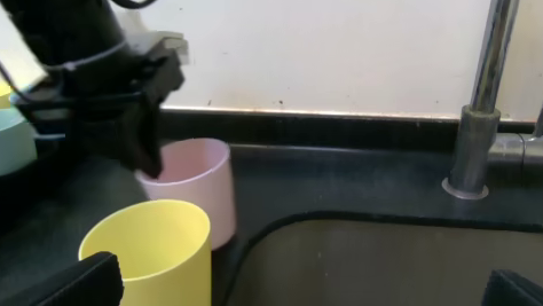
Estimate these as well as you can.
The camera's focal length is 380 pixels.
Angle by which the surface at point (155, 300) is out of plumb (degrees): 1
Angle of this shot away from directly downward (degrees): 61
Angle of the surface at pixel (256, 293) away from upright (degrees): 11
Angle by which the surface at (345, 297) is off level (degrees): 77
